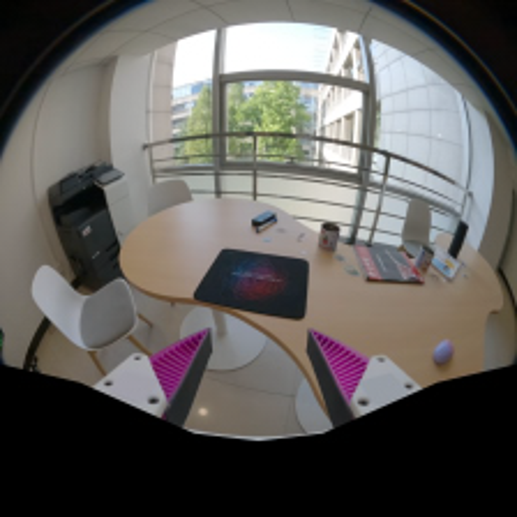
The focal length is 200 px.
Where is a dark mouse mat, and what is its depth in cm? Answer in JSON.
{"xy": [252, 282], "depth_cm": 57.1}
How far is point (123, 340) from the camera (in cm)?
113.4
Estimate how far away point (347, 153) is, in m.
1.636
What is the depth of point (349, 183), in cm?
179.4
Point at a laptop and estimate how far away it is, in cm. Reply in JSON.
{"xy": [388, 261], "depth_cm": 65.4}
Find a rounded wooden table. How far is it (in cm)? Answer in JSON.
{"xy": [208, 243], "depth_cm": 74.6}
